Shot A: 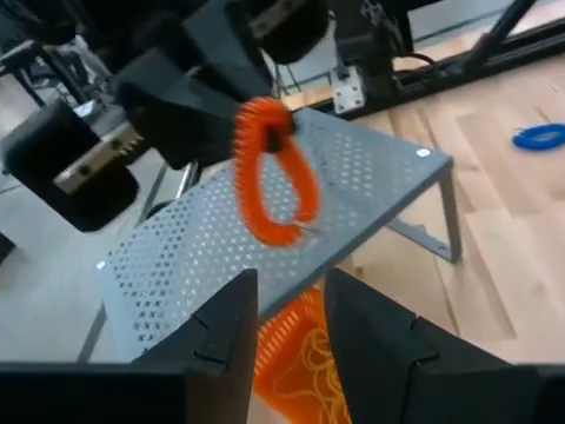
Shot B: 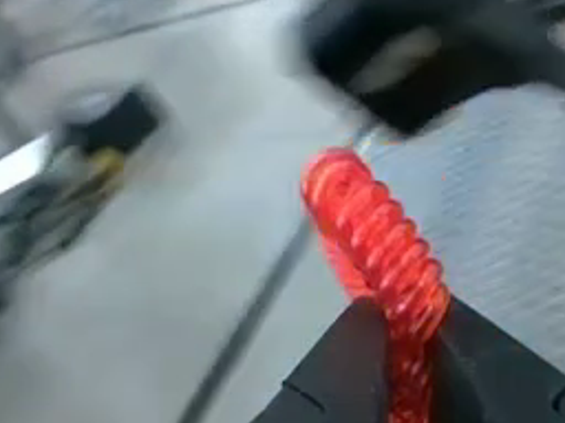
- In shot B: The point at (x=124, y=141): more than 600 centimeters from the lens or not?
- No.
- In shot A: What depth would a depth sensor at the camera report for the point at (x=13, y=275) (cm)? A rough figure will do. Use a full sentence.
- From where the picture was taken, the point at (x=13, y=275) is about 250 centimeters away.
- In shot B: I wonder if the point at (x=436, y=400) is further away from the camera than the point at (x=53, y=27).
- No.
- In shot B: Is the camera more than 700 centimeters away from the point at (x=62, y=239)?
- No.
